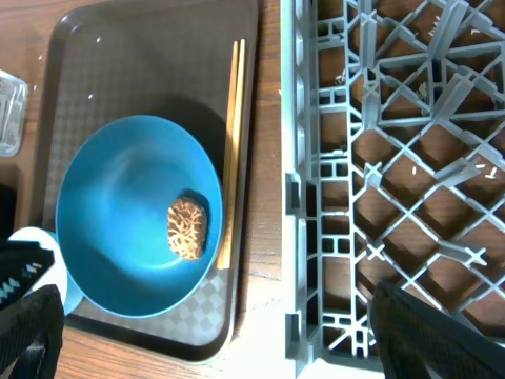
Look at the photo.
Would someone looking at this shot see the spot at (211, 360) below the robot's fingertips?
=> Yes.
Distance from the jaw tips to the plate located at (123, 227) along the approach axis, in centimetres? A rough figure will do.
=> 27 cm or so.
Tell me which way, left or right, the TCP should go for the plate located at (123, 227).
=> From what I can see, left.
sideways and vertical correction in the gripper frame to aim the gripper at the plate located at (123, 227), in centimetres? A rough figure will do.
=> Move 11 cm left and 14 cm down.
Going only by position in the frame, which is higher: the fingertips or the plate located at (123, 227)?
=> The plate located at (123, 227) is higher in the frame.
